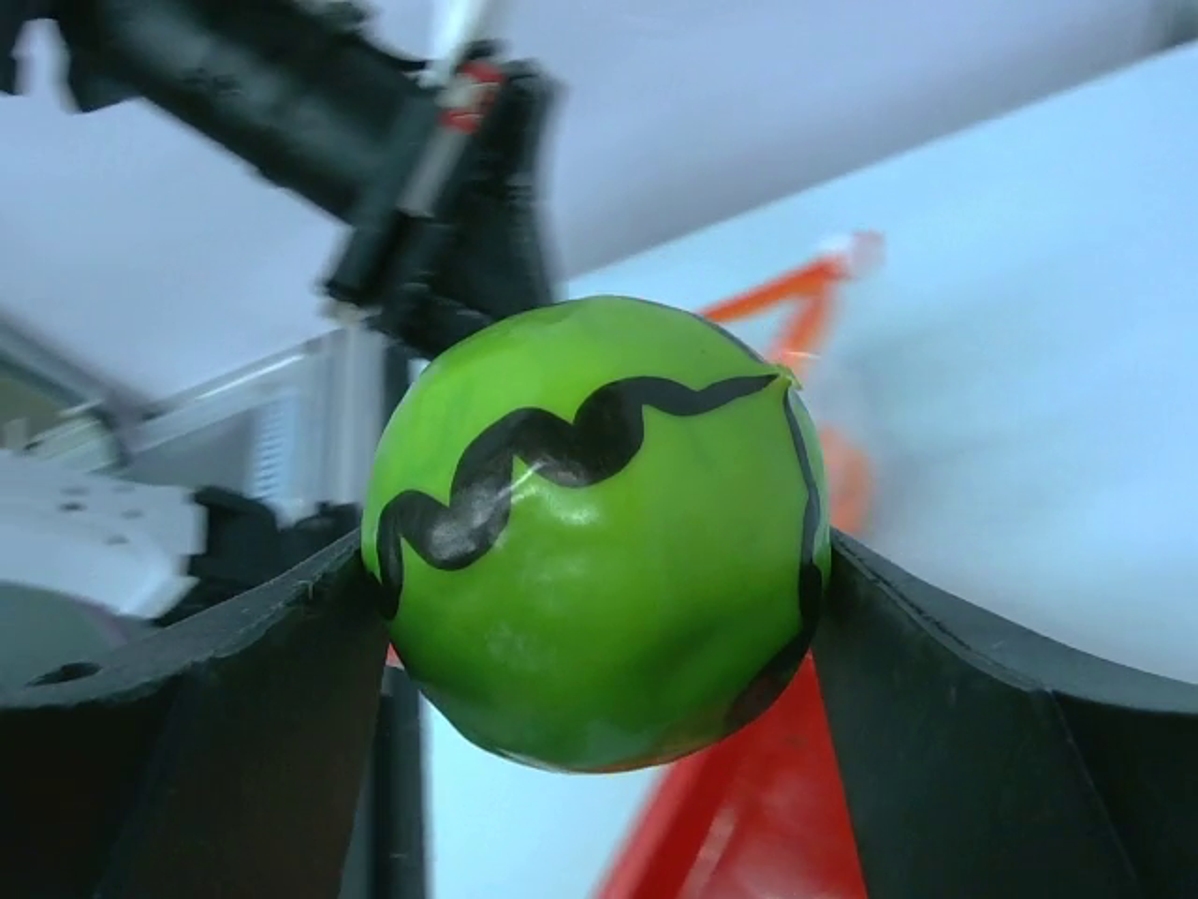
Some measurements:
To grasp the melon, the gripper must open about 0.07 metres.
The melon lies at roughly 0.10 metres from the camera.
